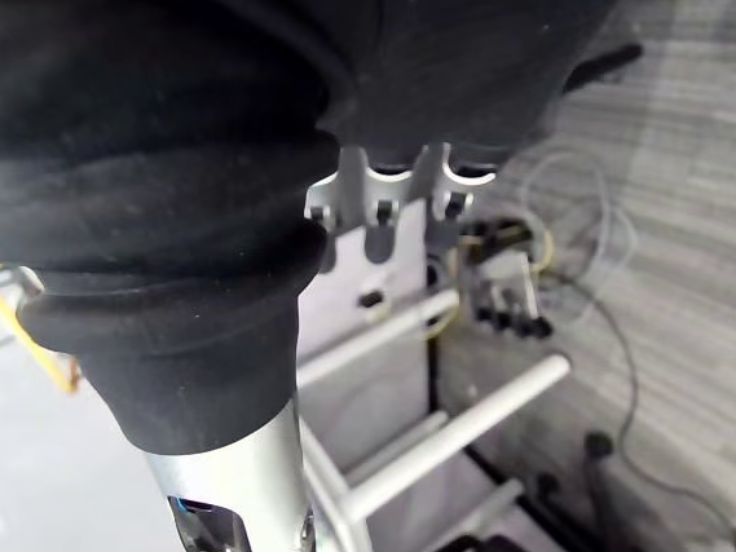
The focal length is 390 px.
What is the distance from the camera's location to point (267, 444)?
0.07m

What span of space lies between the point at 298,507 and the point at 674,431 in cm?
104.1

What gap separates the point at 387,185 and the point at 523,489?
1.56m

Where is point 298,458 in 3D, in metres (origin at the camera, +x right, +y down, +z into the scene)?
(-0.017, 0.043, 0.090)

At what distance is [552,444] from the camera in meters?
1.19

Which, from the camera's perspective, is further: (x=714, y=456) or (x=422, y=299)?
(x=422, y=299)

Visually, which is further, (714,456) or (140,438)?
(714,456)

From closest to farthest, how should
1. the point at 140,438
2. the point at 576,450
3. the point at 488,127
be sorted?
the point at 140,438 < the point at 488,127 < the point at 576,450

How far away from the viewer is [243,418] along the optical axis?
2.77 inches

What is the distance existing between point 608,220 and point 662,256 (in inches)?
4.28

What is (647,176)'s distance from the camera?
0.69m

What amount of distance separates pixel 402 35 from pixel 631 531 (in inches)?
56.70

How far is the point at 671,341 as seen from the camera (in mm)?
775

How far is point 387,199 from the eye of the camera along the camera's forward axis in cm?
14.5

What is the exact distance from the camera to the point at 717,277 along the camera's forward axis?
66.9 cm

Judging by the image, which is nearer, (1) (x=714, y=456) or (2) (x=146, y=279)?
(2) (x=146, y=279)

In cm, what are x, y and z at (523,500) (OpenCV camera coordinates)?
(53.7, 78.3, 136.4)

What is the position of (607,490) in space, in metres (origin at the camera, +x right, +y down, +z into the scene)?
(0.652, 0.588, 1.085)

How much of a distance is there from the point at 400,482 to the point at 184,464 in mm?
869

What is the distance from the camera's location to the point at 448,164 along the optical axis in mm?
131

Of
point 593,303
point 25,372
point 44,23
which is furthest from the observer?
point 593,303

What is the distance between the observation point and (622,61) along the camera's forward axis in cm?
61.1

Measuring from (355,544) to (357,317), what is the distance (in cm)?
57.0
